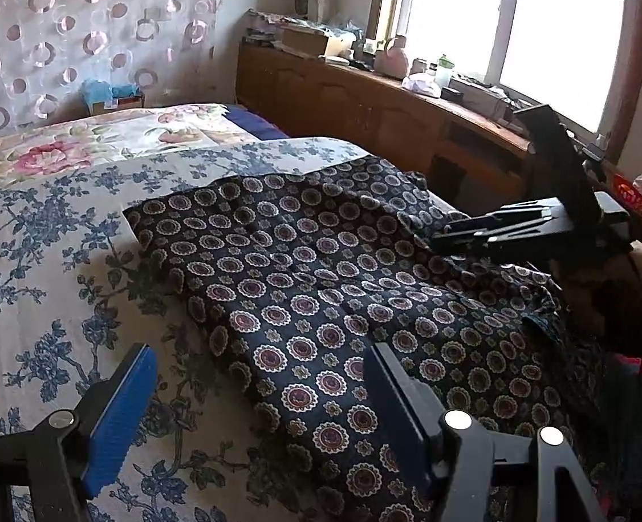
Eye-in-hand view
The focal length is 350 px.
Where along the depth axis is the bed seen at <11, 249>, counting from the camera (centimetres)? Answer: Around 19.3 centimetres.
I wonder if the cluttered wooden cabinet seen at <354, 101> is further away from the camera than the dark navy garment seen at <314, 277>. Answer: yes
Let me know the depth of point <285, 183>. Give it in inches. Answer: 10.9 inches, roughly.
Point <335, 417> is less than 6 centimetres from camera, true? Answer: no
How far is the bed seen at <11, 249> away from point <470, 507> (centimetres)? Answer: I get 30.5 centimetres.
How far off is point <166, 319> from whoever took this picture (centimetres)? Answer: That's 19.5 centimetres.
